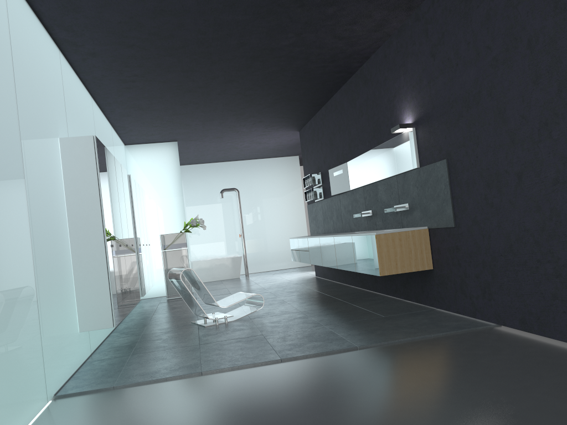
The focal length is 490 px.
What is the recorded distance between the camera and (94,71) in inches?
274

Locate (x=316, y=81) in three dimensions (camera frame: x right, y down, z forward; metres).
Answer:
(0.58, -2.48, 8.61)

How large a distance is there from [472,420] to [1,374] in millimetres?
3052

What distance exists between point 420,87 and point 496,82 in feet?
5.08

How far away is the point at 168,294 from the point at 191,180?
223 inches

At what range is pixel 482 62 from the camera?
491 cm

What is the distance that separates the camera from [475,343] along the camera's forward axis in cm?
460

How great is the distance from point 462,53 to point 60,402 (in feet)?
17.0

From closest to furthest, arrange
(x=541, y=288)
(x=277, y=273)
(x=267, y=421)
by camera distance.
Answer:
(x=267, y=421), (x=541, y=288), (x=277, y=273)

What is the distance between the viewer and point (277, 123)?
11490 mm

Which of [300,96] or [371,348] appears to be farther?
[300,96]

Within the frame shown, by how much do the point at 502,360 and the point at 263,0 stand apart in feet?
14.2

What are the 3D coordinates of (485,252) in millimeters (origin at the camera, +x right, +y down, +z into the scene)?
(2145, 306, 5204)

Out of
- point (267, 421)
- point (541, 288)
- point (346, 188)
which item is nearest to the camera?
point (267, 421)

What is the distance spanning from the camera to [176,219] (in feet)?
39.7

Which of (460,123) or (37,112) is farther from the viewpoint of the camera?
(460,123)

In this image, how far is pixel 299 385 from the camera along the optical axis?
3.94m

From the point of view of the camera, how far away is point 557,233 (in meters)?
4.16

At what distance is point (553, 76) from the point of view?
158 inches

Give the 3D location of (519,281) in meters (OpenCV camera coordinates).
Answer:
(2.27, 0.56, 4.71)

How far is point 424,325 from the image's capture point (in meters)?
5.52

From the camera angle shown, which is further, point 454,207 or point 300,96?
point 300,96

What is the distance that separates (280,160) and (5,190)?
13115 millimetres
